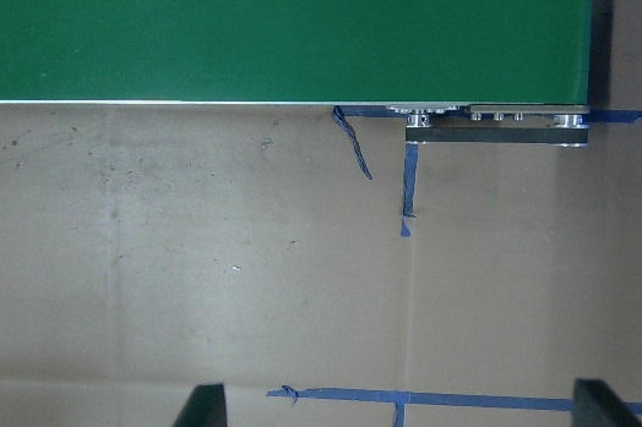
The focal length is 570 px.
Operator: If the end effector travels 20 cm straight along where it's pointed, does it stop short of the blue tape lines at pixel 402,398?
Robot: Yes
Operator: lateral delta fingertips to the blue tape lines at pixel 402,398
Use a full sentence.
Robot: To line the gripper up with the blue tape lines at pixel 402,398, it needs to move 2.8 cm right.
